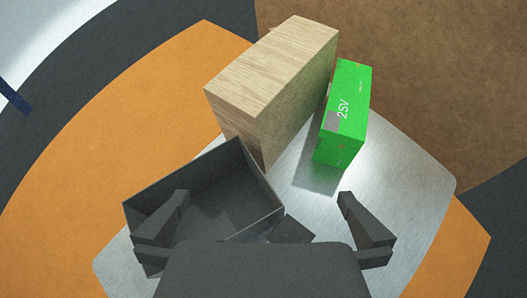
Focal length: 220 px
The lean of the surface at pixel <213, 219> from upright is 90 degrees.
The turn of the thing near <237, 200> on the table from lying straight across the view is 31 degrees.
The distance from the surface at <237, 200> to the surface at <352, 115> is 20cm.
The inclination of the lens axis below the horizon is 63 degrees.
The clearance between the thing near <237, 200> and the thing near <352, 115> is 9cm.
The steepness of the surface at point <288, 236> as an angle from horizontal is 0 degrees.
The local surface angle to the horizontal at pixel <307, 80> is 90 degrees.
